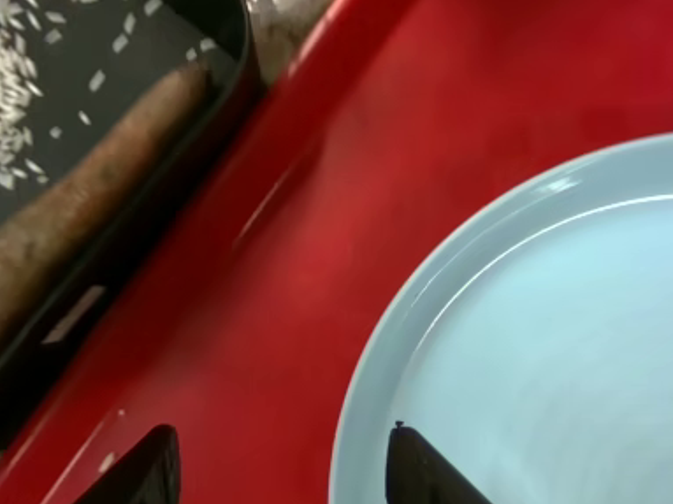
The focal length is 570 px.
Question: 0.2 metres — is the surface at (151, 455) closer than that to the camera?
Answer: yes

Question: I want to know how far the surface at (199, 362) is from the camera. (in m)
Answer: 0.173

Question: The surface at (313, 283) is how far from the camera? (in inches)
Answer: 6.7

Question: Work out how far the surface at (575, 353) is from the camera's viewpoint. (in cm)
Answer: 15.9

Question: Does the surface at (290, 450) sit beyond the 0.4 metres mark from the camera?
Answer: no

